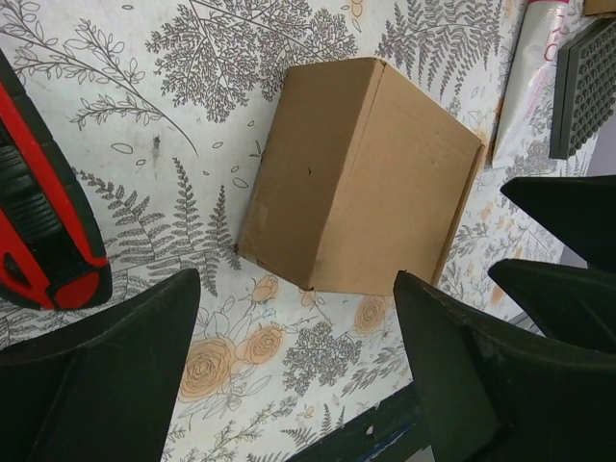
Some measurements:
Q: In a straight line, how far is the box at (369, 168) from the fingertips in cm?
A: 5.9
